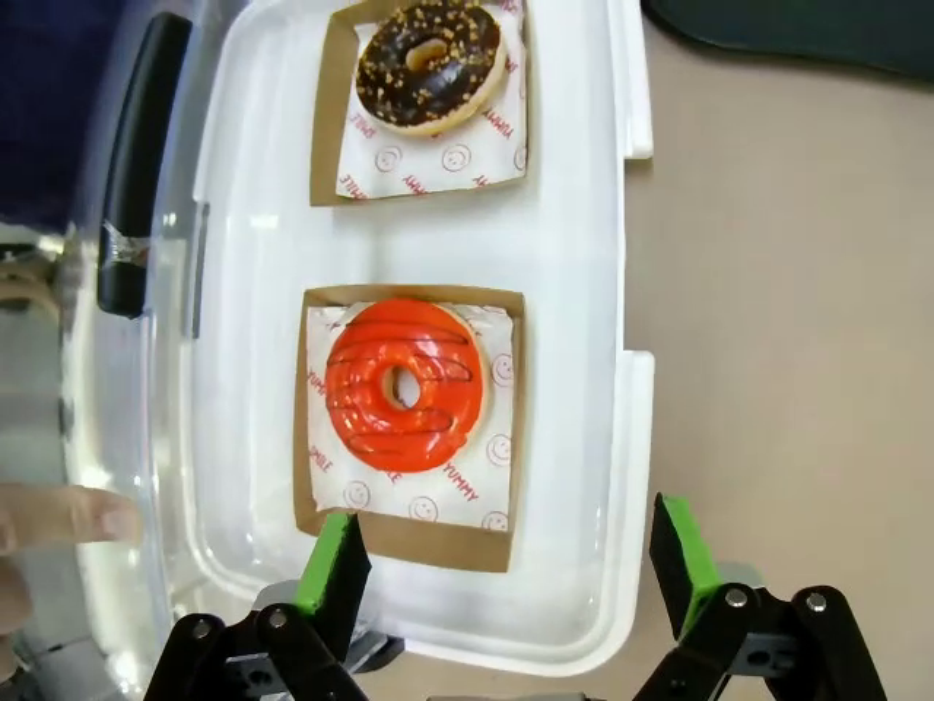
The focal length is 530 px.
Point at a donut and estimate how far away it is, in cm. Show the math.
Position in the image: (416, 336)
Opposite edges: (404, 300), (404, 472)
Size in pixels = 472 - 300 = 172 px
Real size: about 9.0 cm
Distance = focal length * real size / size in pixels = 530 * 9.0 / 172 = 27.7 cm
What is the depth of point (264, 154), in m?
0.342
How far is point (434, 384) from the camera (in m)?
0.264
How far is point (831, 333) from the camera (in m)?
0.237
